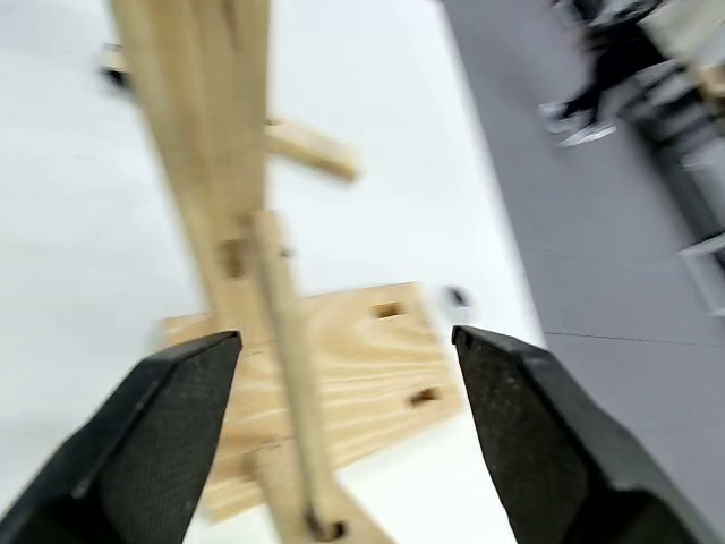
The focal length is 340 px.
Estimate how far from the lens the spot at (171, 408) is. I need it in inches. 2.6 in.
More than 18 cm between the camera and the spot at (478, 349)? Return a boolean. False
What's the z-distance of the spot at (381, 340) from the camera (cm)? The camera is 31.5 cm from the spot at (381, 340).
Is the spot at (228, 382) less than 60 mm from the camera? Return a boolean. False
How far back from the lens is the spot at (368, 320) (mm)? The spot at (368, 320) sits about 319 mm away.
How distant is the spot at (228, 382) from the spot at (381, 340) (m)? roughly 0.229 m
